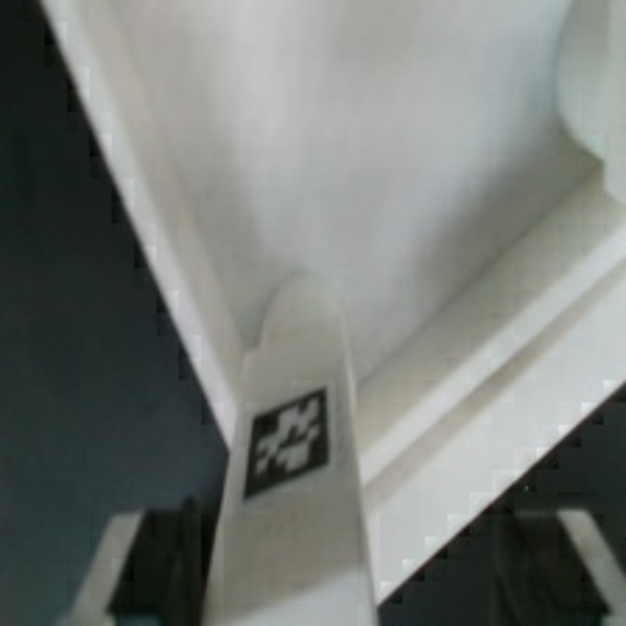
How far into the scene is the spot at (180,311), counting from the camera? ~13.3 cm
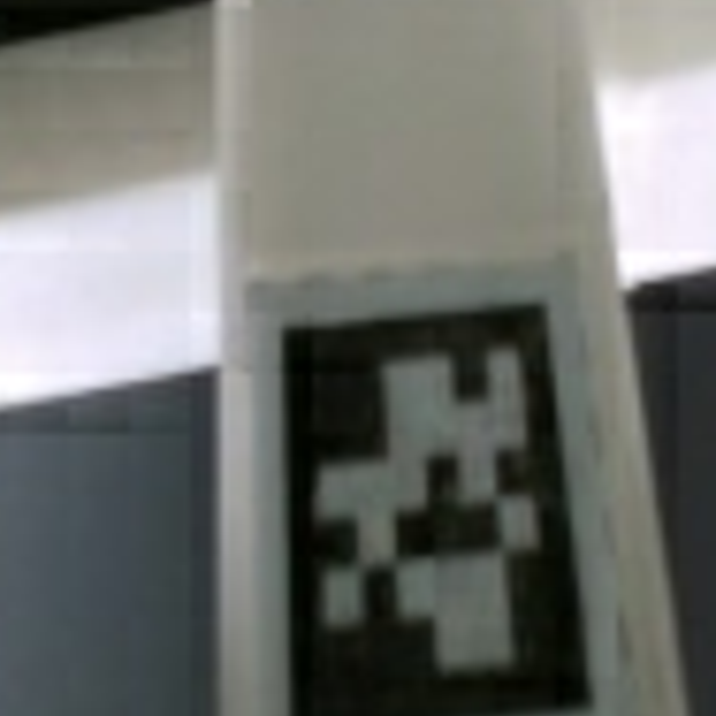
How far into the scene is the spot at (148,110), counting from the camera? ~18.8 cm
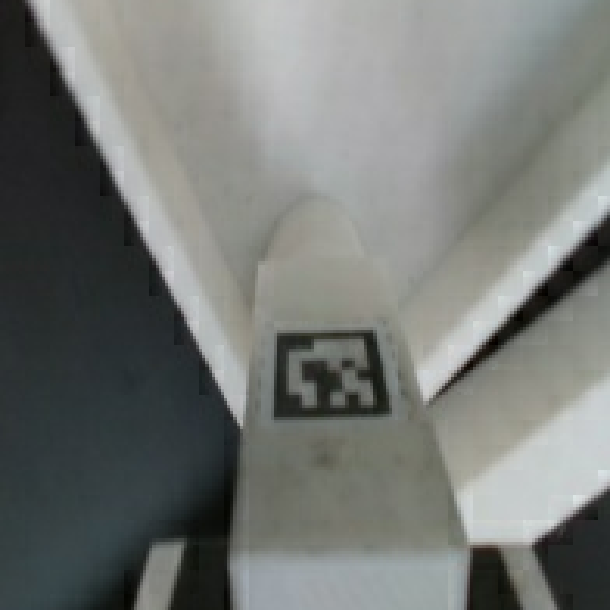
How far into the scene is the spot at (499,42), counting from the camera? ~14.0 cm
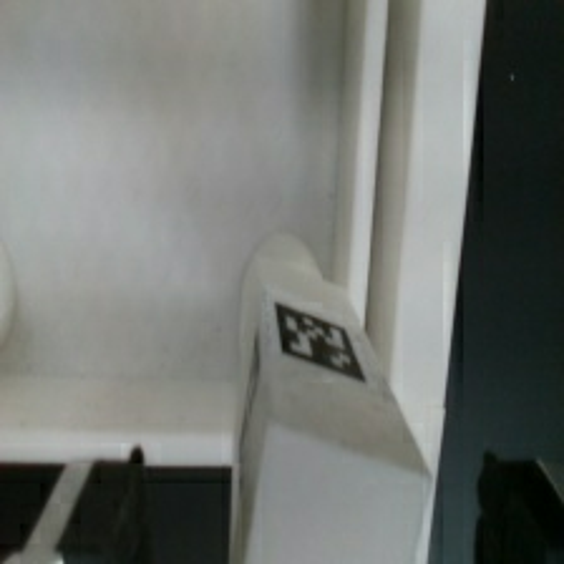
How far into the scene is the spot at (222,215), counting from the camera? ~14.9 cm
